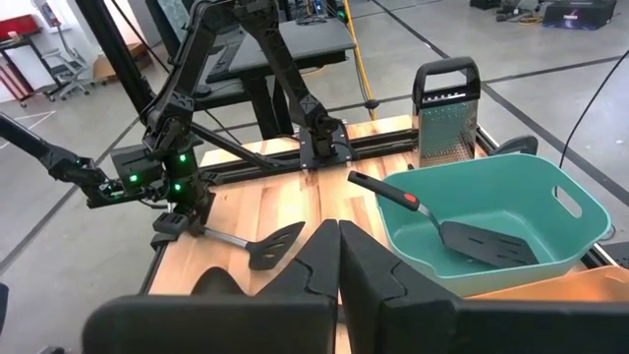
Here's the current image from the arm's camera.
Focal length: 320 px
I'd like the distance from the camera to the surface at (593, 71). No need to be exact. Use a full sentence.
Looking through the camera, the surface at (593, 71) is about 2.7 meters away.
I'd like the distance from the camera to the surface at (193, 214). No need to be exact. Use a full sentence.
Looking through the camera, the surface at (193, 214) is about 0.6 meters away.
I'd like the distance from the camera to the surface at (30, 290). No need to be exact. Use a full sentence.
Looking through the camera, the surface at (30, 290) is about 1.9 meters away.
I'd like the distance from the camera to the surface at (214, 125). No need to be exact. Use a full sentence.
Looking through the camera, the surface at (214, 125) is about 3.1 meters away.
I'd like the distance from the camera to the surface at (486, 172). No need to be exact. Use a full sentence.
Looking through the camera, the surface at (486, 172) is about 0.5 meters away.
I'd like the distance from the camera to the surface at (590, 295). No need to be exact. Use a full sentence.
Looking through the camera, the surface at (590, 295) is about 0.4 meters away.
